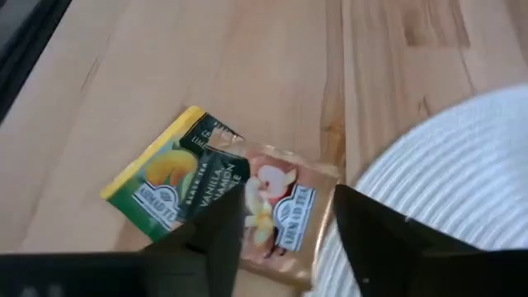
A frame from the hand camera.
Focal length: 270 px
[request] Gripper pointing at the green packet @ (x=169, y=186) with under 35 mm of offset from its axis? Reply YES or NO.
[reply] NO
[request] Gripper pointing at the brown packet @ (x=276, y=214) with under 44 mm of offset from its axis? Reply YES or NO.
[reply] YES
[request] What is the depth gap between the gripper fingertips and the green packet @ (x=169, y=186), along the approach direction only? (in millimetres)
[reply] It's 38 mm.
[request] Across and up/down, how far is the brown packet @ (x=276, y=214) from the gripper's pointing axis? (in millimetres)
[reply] Move the gripper 7 mm left and 27 mm down.
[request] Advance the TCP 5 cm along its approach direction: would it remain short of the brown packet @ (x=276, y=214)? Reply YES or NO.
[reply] NO
